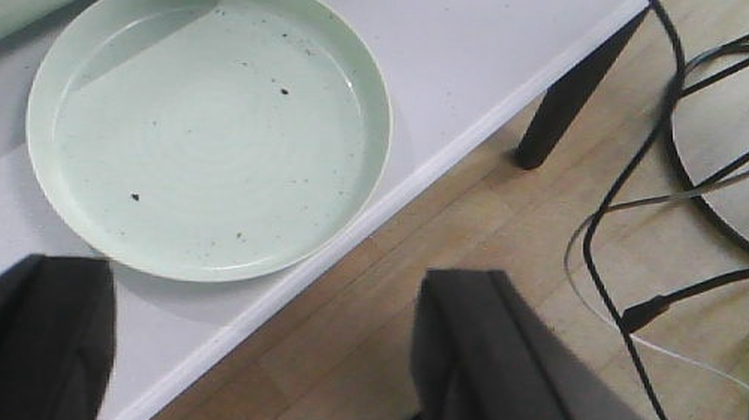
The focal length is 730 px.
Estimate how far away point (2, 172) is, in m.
0.373
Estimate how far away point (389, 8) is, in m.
0.442
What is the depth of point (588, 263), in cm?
120.1
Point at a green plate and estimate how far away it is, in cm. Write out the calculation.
Pixel: (210, 111)
Endpoints: (27, 125), (390, 125)
Apparent size = 390 - 27 = 363 px
Physical size ≈ 18.4 cm
Depth = focal length × physical size / apparent size = 730 × 18.4 / 363 = 37.0 cm
